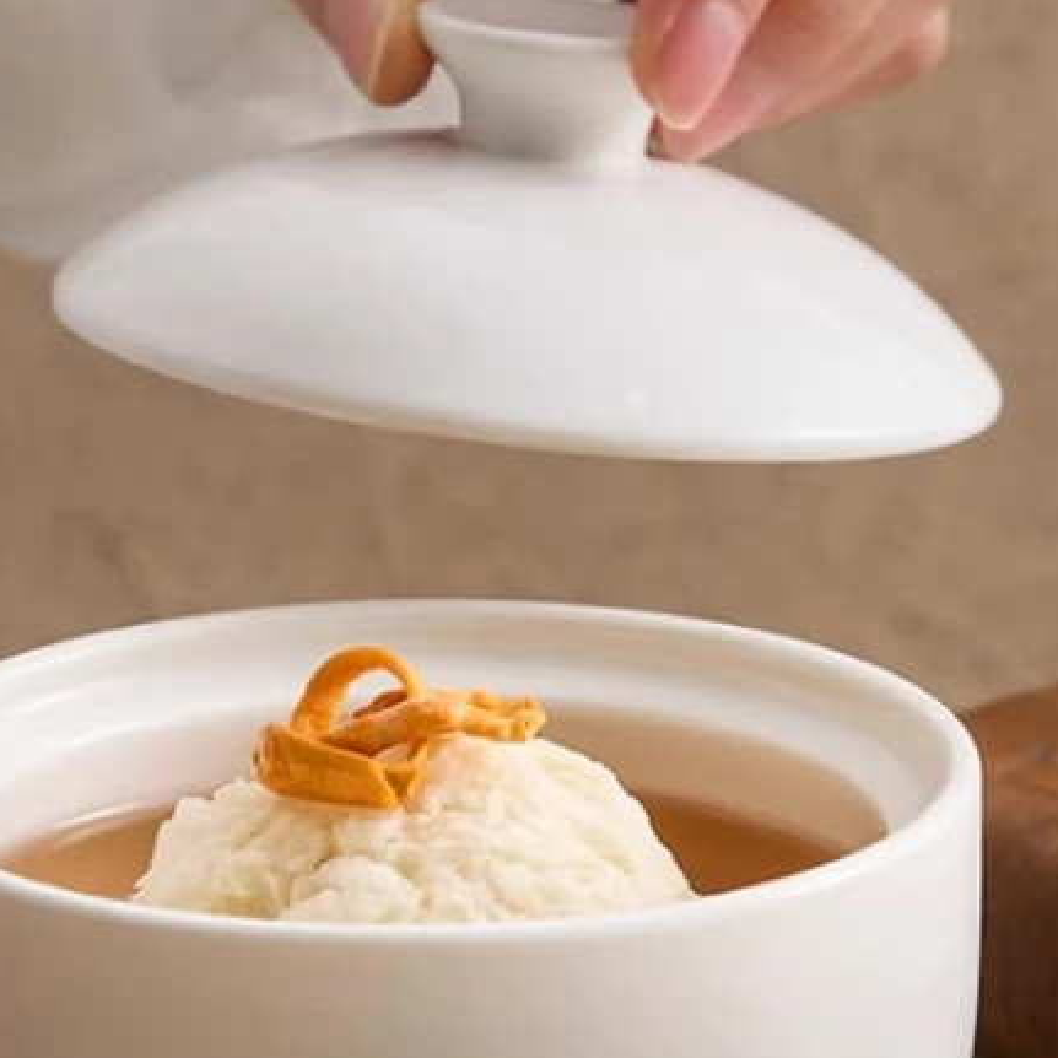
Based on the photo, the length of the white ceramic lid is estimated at 9.2cm.
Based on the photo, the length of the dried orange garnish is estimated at 2.9cm.
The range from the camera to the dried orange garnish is 53.0cm.
